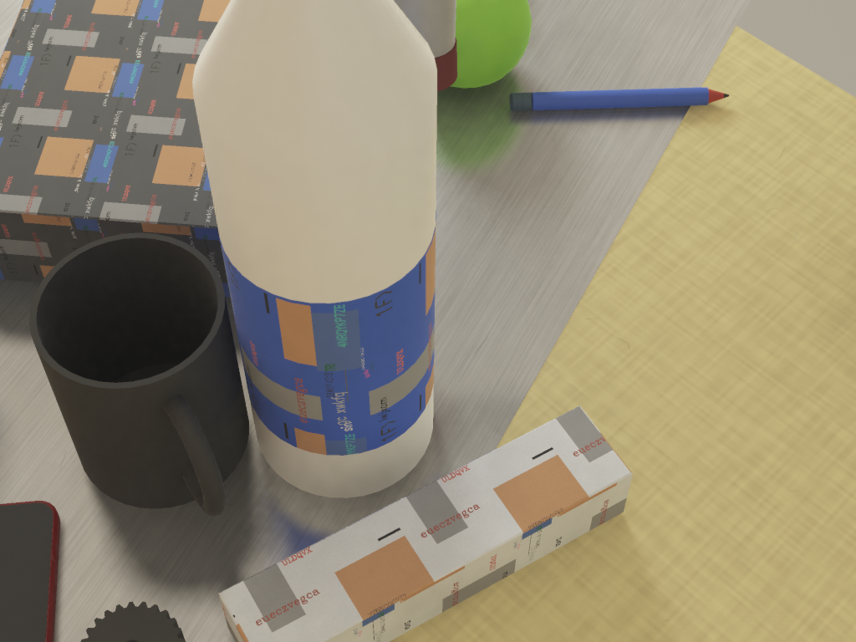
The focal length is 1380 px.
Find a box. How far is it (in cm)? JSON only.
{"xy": [438, 542], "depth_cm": 60.3}
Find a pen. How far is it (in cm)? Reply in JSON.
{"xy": [613, 99], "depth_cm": 80.4}
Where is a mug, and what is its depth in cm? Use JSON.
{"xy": [137, 335], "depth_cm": 67.6}
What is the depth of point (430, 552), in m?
0.600
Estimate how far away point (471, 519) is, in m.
0.610
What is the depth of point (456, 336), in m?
0.715
